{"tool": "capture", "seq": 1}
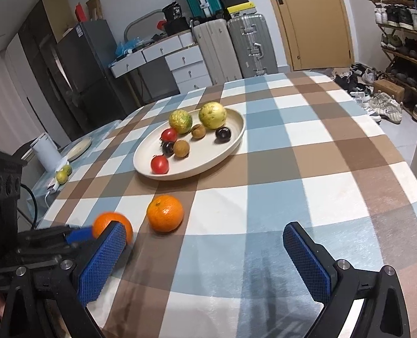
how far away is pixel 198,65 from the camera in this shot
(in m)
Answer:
1.63 m, roughly.
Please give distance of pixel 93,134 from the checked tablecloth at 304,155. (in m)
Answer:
It's about 1.19 m.
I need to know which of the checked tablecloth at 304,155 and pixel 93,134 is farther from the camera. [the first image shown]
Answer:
Pixel 93,134 is deeper.
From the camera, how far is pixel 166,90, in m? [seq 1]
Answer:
It's about 2.25 m away.
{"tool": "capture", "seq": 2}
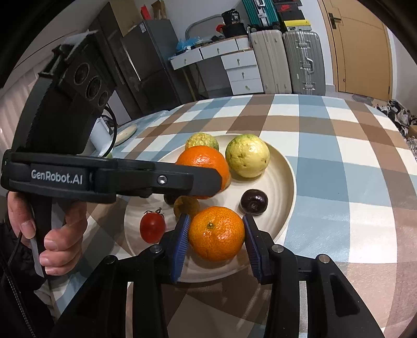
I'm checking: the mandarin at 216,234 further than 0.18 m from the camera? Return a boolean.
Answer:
False
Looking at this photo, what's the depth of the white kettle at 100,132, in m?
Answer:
Depth: 0.85 m.
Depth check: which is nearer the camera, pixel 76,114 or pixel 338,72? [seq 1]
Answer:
The nearer one is pixel 338,72.
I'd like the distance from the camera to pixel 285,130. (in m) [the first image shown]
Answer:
Roughly 0.29 m from the viewpoint.
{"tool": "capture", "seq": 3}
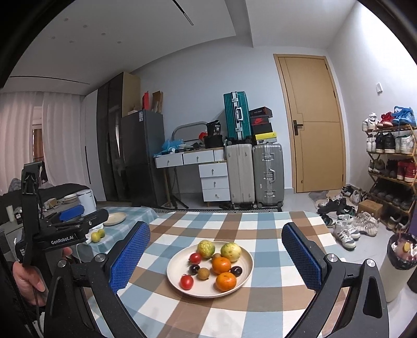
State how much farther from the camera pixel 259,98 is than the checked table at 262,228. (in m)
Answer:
Something like 1.55 m.
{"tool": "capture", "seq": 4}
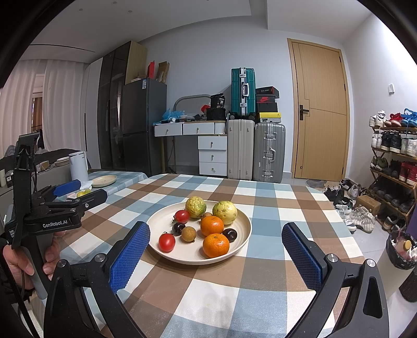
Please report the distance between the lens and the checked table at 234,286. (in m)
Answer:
0.18 m.
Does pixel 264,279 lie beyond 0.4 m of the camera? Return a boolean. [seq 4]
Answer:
False
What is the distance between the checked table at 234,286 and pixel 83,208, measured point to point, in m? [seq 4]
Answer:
roughly 0.22 m
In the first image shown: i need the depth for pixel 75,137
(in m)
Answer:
Approximately 2.46 m.
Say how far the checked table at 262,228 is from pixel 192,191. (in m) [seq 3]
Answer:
That's roughly 2.07 m.
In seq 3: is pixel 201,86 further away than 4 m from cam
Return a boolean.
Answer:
False
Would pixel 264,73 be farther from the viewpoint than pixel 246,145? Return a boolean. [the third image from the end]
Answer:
True
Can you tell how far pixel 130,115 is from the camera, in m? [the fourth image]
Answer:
Its depth is about 1.97 m.
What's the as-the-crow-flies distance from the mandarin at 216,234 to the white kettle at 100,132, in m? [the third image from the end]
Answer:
That's roughly 1.15 m.
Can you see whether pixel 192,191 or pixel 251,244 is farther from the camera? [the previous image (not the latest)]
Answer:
It would be pixel 192,191.
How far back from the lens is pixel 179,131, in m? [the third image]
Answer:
Roughly 2.39 m.
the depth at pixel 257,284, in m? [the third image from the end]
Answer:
Approximately 0.11 m.
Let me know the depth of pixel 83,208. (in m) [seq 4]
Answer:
0.14 m.
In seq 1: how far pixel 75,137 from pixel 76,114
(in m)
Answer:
roughly 0.45 m
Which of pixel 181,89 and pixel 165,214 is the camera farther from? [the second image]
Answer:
Pixel 181,89 is deeper.
